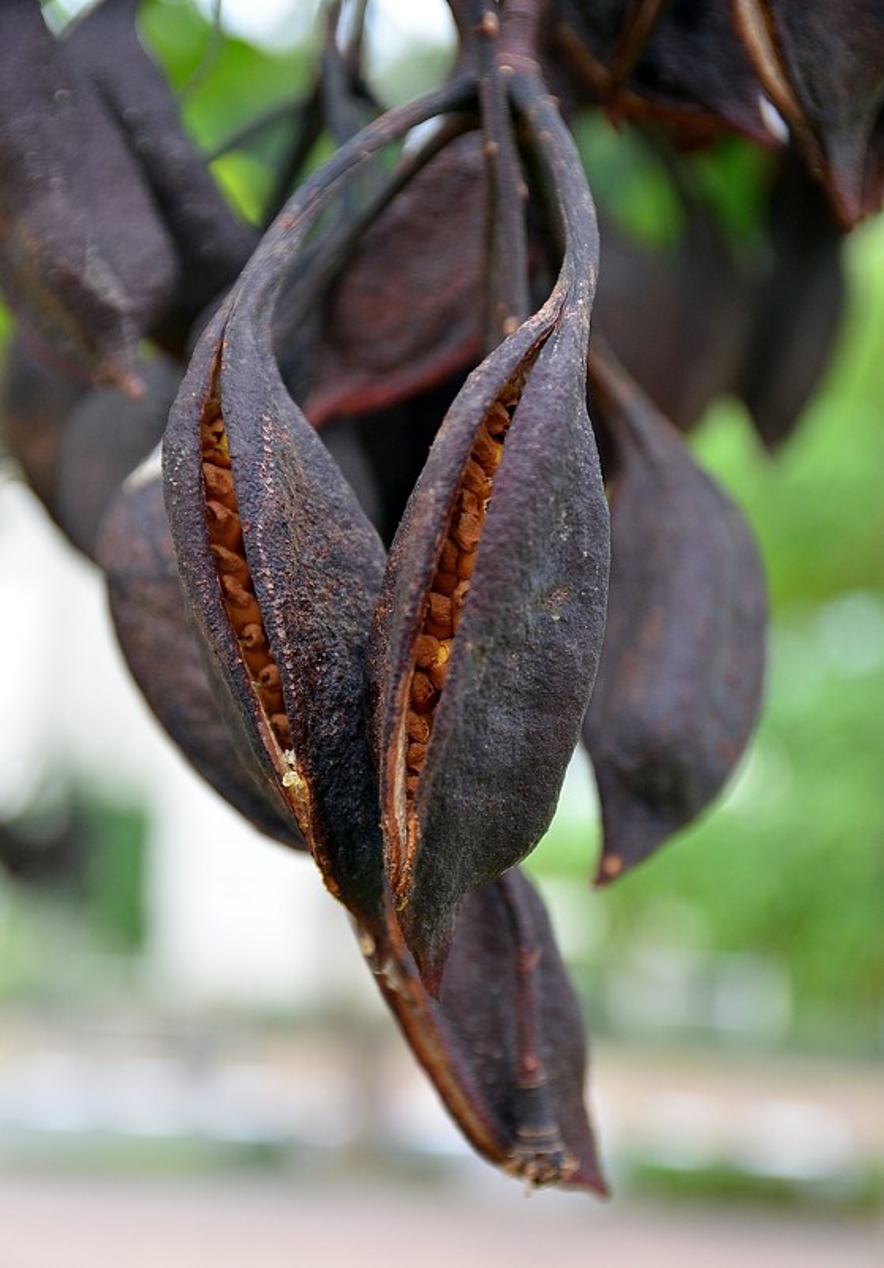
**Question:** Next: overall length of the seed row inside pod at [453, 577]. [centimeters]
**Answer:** It's about 6.6 centimetres long.

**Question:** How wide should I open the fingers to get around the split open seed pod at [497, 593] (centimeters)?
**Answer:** About 3.2 centimetres, judging by the image.

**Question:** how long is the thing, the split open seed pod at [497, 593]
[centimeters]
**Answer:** 13.4 centimetres end to end.

